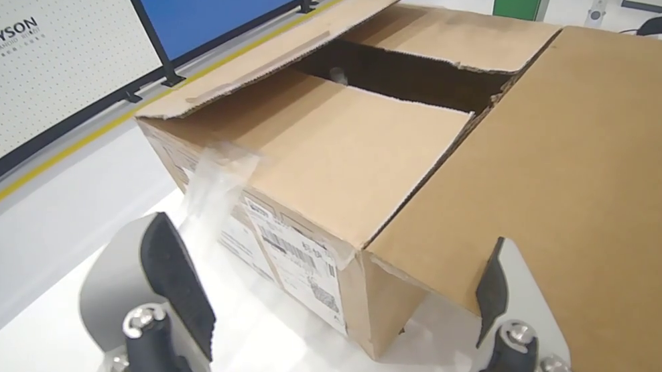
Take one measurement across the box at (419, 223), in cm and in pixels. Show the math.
Real size ≈ 30.1 cm
Edge pixels: (393, 337), (468, 13)
Size in the image = √((468 − 393)² + (337 − 13)²) = 333 px
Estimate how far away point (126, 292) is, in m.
0.077
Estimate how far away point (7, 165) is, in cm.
173.7
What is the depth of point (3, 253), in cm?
135.7
